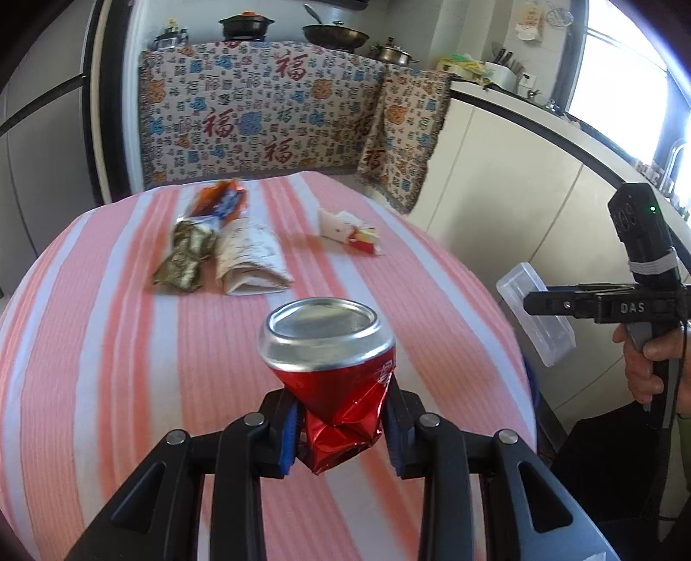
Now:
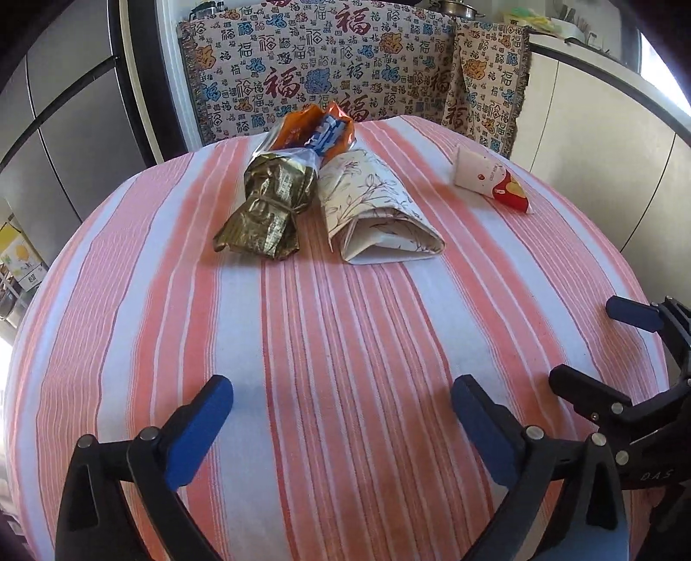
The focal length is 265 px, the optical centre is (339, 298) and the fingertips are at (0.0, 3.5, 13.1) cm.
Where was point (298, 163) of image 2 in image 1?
[205, 227]
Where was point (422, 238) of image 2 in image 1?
[276, 279]
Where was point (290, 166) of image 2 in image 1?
[200, 230]
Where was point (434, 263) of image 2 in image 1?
[285, 294]
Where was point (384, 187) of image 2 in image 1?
[251, 248]
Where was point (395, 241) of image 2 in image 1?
[257, 281]
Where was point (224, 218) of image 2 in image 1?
[159, 260]
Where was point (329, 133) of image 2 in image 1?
[230, 202]
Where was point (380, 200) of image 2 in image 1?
[245, 257]
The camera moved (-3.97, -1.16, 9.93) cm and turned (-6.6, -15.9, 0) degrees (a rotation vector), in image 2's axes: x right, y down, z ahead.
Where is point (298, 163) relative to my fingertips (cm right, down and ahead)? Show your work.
Same point in image 1: (205, 227)
Lens distortion: too large to triangulate
Depth by eye ≈ 15.8 cm
Right of the camera ≈ -2.7 cm
Down from the camera ≈ -9.0 cm
From the fingertips = (right, down, depth) − fingertips = (-2.7, -9.0, 15.8) − (0.0, 3.5, 13.1) = (-2.7, -12.5, 2.7) cm
If I closed now, would that point be between the fingertips? no
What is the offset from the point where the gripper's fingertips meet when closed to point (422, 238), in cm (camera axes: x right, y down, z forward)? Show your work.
Same point in image 1: (276, 279)
Lens distortion: too large to triangulate
Depth by eye ≈ 14.8 cm
Right of the camera ≈ 4.9 cm
Down from the camera ≈ -3.5 cm
From the fingertips = (right, down, depth) − fingertips = (4.9, -3.5, 14.8) − (0.0, 3.5, 13.1) = (4.9, -7.0, 1.7) cm
If I closed now, would that point be between the fingertips? no
